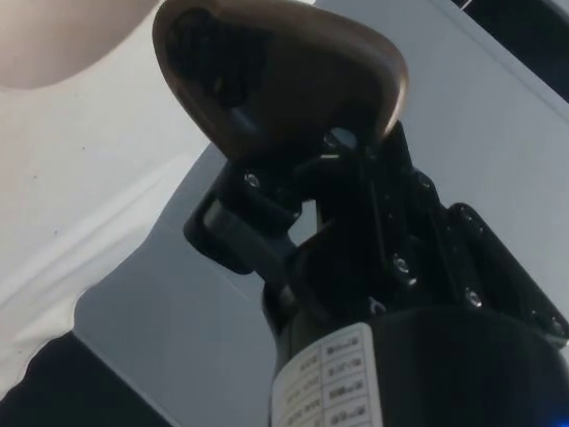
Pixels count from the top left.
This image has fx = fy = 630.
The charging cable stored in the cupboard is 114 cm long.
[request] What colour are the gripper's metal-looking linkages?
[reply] Mostly black
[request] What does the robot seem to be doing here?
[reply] The exact task isn't clear, but the gripper is positioned over a flat grey surface.
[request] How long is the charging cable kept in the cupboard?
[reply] 114 cm
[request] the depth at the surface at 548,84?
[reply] about 1.26 metres
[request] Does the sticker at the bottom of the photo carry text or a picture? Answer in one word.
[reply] Text
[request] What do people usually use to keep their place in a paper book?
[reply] A bookmark
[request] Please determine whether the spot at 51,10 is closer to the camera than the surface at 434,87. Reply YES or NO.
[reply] YES
